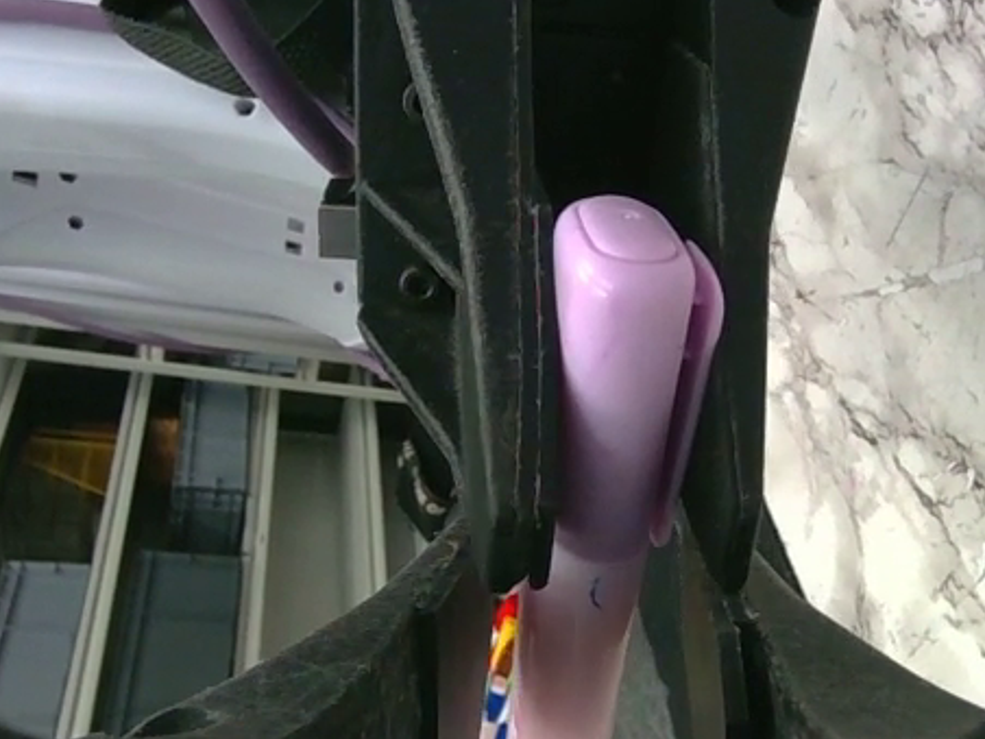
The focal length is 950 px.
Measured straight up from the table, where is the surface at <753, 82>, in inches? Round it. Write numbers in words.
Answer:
Six inches
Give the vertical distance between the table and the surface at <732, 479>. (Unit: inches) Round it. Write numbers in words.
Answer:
Seven inches
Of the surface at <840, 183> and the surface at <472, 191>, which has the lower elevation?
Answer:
The surface at <840, 183>
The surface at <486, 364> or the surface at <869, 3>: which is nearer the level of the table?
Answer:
The surface at <869, 3>
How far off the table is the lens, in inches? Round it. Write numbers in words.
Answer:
Nine inches
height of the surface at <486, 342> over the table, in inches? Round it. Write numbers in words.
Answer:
Eight inches
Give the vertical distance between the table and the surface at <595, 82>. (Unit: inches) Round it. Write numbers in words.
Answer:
Seven inches
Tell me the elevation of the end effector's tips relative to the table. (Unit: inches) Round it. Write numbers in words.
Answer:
Seven inches
